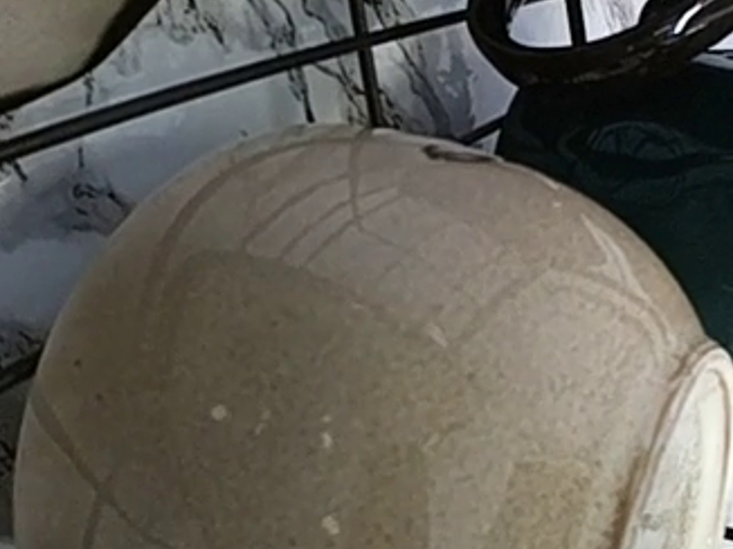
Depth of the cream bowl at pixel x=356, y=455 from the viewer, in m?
0.070 m.

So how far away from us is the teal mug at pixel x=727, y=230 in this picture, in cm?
13.3 cm.

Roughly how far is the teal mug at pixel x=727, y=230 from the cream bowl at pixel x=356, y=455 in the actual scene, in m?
0.096 m.

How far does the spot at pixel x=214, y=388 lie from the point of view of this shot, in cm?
7.5 cm.

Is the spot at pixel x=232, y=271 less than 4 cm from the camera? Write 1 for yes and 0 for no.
0

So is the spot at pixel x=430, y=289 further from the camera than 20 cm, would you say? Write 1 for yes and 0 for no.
0

